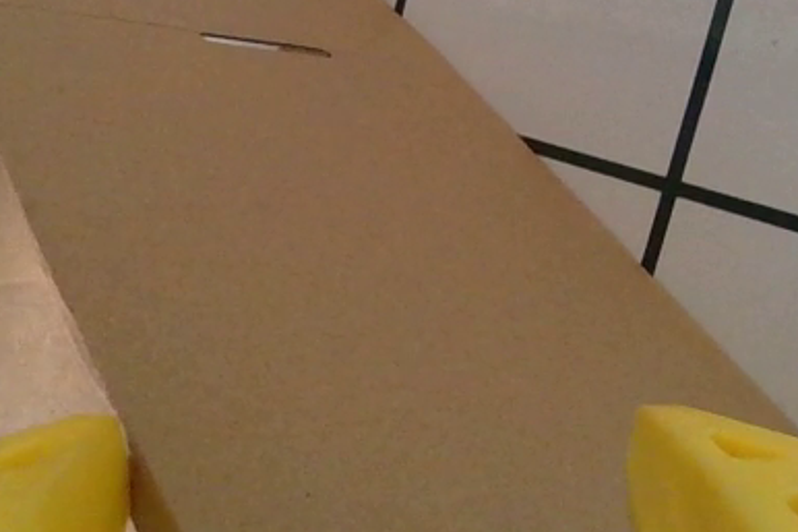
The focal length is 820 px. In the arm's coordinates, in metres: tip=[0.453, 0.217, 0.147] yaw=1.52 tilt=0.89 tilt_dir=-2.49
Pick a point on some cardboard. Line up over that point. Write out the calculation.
Cardboard: pixel (373, 355)
Spot straight below the gripper: (661, 378)
Error right in the image ≈ -0.020 m
Error up in the image ≈ 0.009 m
Image right, in the arm's axes = (cos(yaw), sin(yaw)) = (cos(1.52), sin(1.52)) = (0.051, 0.999)
Image up, in the arm's axes = (-sin(yaw), cos(yaw)) = (-0.999, 0.051)
Move = error right × image right + error up × image up = -0.020 × (0.051, 0.999) + 0.009 × (-0.999, 0.051) = (-0.010, -0.020) m
Target = tip + move = (0.453, 0.217) + (-0.010, -0.020) = (0.443, 0.197) m
Length of the move = √((-0.010)² + (-0.020)²) = 0.022 m
Lined up already (within 0.02 m)? 0.022 ≥ 0.02, so no
